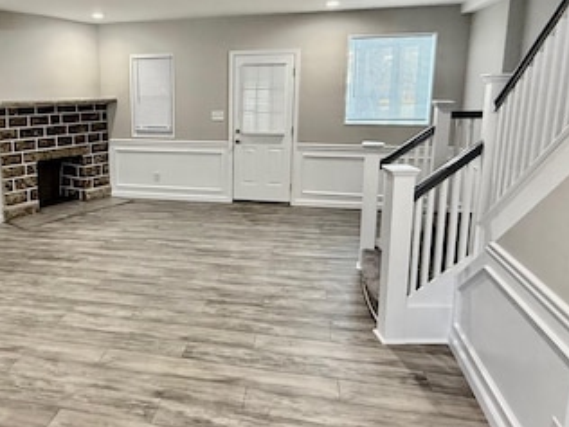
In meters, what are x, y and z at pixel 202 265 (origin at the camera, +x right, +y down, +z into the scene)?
(-0.78, 0.46, 4.08)

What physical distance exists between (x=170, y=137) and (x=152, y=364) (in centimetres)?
422

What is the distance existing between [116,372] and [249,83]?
173 inches

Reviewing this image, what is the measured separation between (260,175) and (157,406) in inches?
169

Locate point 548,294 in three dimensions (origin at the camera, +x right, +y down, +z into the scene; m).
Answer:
(0.94, 0.28, 2.01)

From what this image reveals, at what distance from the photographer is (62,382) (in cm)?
234

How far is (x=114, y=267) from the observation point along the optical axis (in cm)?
387

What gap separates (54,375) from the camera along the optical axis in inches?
94.0

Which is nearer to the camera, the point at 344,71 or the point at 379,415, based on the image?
the point at 379,415

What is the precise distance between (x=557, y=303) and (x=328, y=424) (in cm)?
110

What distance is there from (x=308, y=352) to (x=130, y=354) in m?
1.07

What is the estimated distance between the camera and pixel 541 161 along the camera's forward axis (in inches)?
83.3

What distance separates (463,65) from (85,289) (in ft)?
16.1

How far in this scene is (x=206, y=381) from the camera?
2523 mm

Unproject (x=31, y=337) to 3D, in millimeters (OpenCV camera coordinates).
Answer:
(-1627, 794, 2691)

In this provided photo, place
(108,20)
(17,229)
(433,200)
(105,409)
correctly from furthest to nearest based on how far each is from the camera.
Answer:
(108,20)
(17,229)
(433,200)
(105,409)

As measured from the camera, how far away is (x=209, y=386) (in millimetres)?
2484

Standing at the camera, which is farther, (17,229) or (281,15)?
(281,15)

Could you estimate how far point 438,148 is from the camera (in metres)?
4.48

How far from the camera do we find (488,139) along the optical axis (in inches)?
106

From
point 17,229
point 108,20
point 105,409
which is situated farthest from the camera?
point 108,20

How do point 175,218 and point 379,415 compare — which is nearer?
point 379,415

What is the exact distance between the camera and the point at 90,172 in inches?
237
